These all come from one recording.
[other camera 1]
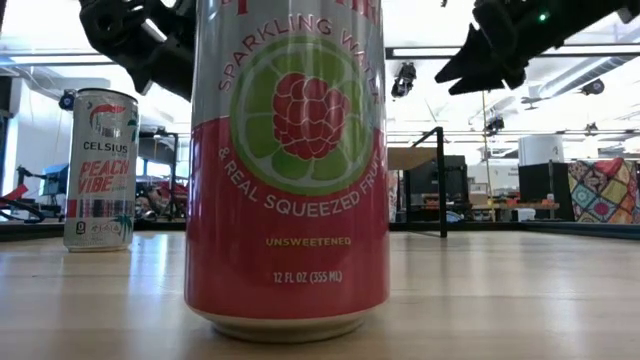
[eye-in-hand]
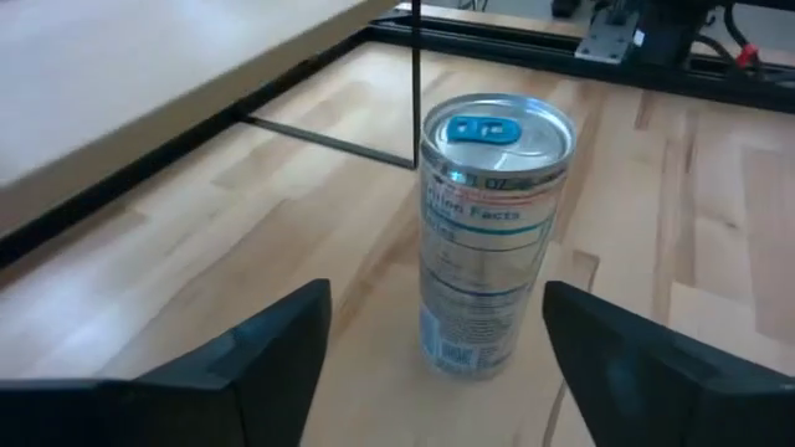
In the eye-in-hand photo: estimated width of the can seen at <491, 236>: 48 mm
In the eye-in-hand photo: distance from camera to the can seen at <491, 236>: 142 mm
